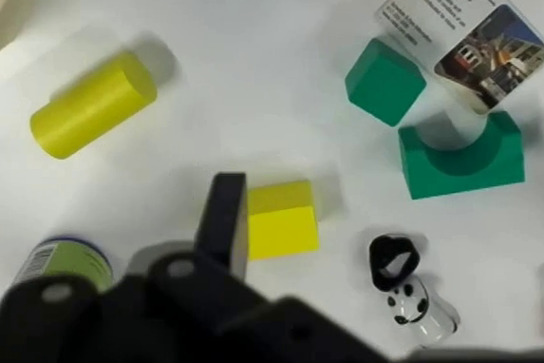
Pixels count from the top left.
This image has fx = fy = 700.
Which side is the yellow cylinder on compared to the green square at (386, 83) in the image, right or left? left
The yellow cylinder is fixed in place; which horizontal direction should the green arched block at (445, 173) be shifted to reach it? left
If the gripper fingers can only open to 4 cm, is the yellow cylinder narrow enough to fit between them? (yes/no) yes
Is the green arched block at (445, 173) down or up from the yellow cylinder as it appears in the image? down
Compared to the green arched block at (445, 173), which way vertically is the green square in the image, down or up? up
